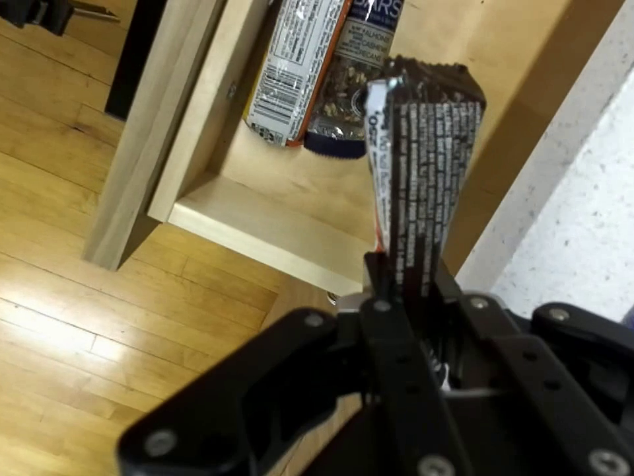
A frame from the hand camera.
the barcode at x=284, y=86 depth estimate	12 inches
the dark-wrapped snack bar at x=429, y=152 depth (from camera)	5 inches
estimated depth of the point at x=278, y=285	46 inches
